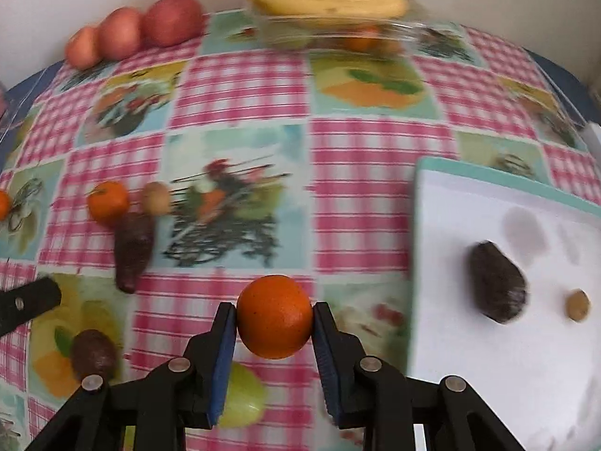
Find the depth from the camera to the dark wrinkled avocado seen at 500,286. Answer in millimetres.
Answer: around 131 millimetres
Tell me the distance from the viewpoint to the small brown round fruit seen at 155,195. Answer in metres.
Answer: around 0.190 metres
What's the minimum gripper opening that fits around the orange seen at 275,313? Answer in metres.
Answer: around 0.030 metres
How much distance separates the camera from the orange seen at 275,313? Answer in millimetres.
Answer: around 105 millimetres
